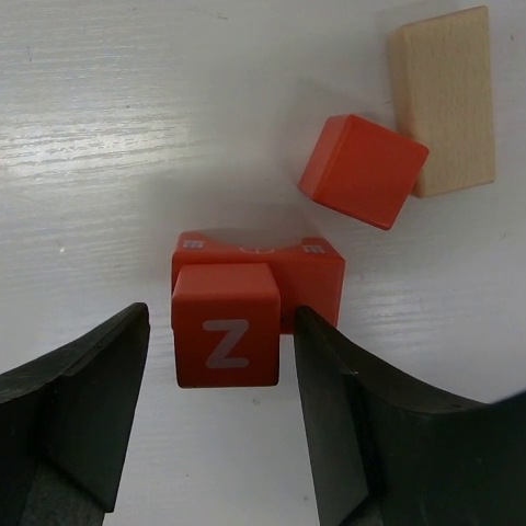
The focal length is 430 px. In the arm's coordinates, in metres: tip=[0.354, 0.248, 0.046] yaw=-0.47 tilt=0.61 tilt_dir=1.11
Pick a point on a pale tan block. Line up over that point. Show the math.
Pale tan block: pixel (439, 55)
Spot straight below the gripper: (219, 315)
Error right in the picture ≈ 0.073 m
Error up in the picture ≈ 0.086 m
Picture right, in the arm's axes = (cos(yaw), sin(yaw)) = (cos(-0.47), sin(-0.47)) = (0.892, -0.453)
Picture up, in the arm's axes = (-sin(yaw), cos(yaw)) = (0.453, 0.892)
Move = error right × picture right + error up × picture up = 0.073 × (0.892, -0.453) + 0.086 × (0.453, 0.892) = (0.104, 0.044) m
New position = tip + move = (0.354, 0.248) + (0.104, 0.044) = (0.458, 0.292) m
Distance to move = √(0.104² + 0.044²) = 0.113 m
Lined up before the move (within 0.02 m)? 0.113 ≥ 0.02, so no
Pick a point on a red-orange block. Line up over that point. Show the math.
Red-orange block: pixel (364, 169)
Spot straight below the gripper: (219, 315)
Error right in the picture ≈ 0.047 m
Error up in the picture ≈ 0.049 m
Picture right, in the arm's axes = (cos(yaw), sin(yaw)) = (cos(-0.47), sin(-0.47)) = (0.892, -0.453)
Picture up, in the arm's axes = (-sin(yaw), cos(yaw)) = (0.453, 0.892)
Move = error right × picture right + error up × picture up = 0.047 × (0.892, -0.453) + 0.049 × (0.453, 0.892) = (0.064, 0.022) m
New position = tip + move = (0.354, 0.248) + (0.064, 0.022) = (0.418, 0.270) m
Distance to move = √(0.064² + 0.022²) = 0.068 m
Lined up before the move (within 0.02 m)? 0.068 ≥ 0.02, so no
